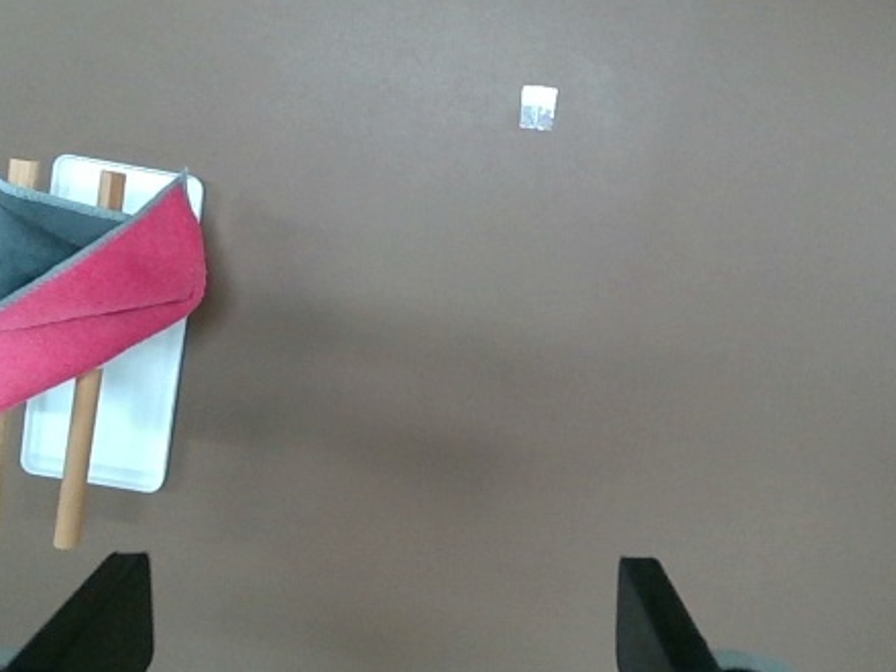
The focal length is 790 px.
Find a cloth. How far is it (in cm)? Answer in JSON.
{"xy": [49, 284], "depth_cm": 43.9}
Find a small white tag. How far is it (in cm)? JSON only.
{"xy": [538, 96], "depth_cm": 57.4}
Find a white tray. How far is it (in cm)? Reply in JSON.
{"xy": [139, 381], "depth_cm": 58.6}
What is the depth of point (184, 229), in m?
0.52
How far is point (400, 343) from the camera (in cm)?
59.4
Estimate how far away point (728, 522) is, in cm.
62.1
